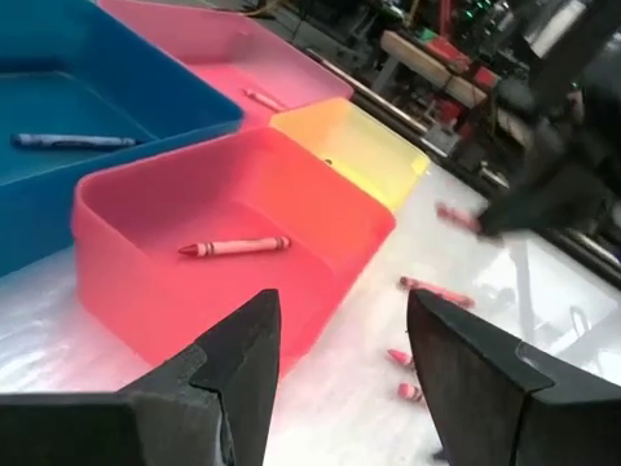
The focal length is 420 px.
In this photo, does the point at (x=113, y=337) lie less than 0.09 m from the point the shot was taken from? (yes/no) No
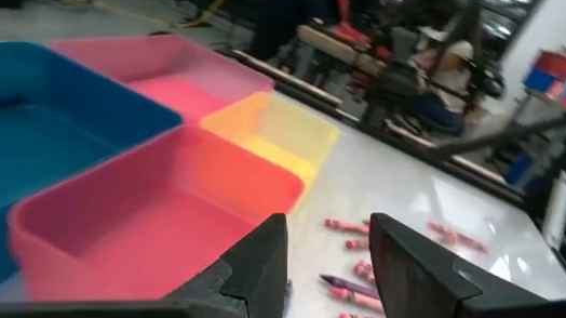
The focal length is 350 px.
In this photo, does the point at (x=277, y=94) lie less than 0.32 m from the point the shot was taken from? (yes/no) No
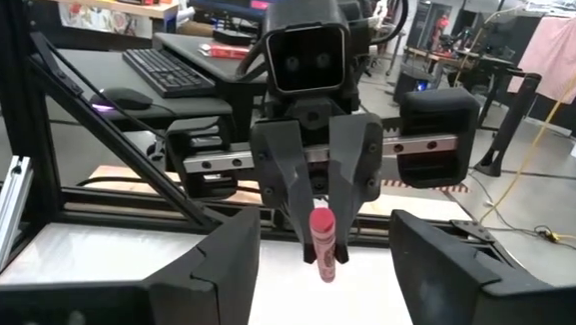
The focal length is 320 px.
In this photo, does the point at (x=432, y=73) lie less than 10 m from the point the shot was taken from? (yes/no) Yes
